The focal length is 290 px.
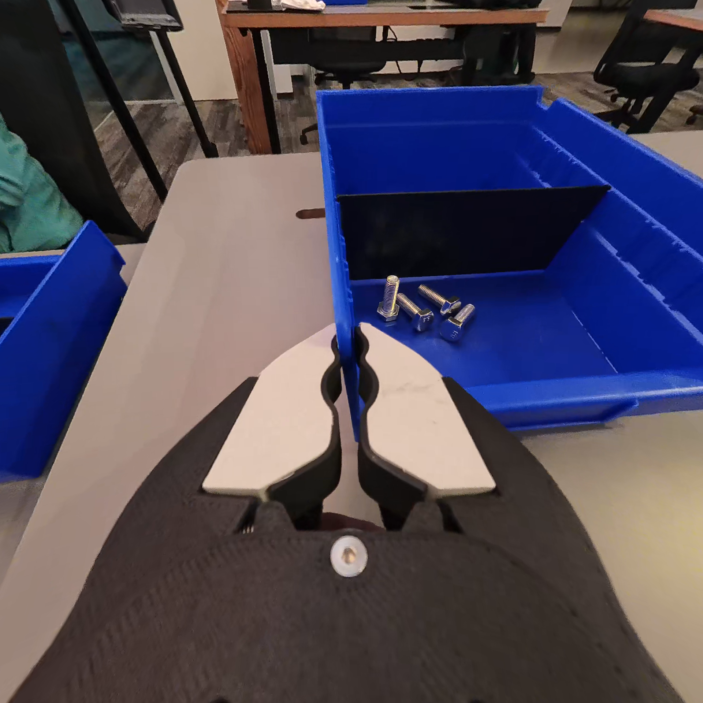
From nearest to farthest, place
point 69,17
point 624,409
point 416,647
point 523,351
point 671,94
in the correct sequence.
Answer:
point 416,647 → point 624,409 → point 523,351 → point 69,17 → point 671,94

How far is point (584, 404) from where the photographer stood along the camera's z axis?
139mm

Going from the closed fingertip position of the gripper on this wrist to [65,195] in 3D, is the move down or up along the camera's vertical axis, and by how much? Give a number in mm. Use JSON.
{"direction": "up", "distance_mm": 331}

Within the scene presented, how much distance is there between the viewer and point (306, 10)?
1068mm

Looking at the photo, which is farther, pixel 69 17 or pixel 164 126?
pixel 164 126

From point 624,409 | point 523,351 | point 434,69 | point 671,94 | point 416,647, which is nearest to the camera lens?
point 416,647

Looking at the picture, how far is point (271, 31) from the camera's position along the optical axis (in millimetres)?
1068

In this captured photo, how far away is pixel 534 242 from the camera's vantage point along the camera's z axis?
24.1 cm

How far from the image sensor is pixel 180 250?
295 mm

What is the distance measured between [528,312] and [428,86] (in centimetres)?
454.8

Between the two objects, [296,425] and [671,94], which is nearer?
[296,425]

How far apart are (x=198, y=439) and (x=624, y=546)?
0.687 ft

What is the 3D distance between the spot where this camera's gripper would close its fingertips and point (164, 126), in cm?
358.4

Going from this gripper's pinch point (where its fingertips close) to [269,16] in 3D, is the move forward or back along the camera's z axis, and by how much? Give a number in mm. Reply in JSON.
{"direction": "forward", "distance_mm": 858}

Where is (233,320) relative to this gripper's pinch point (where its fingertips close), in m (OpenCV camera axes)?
(-0.097, -0.015, 0.098)

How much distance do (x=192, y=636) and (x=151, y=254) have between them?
334 millimetres

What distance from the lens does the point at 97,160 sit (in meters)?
0.645

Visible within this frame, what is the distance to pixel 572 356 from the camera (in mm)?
218

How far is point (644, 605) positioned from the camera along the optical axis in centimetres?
13.8

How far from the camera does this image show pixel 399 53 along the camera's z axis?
120.5 cm

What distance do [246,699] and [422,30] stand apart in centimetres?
230.4

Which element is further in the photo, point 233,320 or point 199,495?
point 233,320

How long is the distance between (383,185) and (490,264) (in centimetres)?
15.3

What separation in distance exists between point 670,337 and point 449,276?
5.88 inches

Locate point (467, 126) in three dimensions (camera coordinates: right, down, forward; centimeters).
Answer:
(11.3, -21.9, 28.7)

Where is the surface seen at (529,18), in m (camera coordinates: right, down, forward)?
(0.676, -1.266, 1.120)

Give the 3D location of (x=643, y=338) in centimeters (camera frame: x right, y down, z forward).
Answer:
(18.8, -0.8, 19.0)
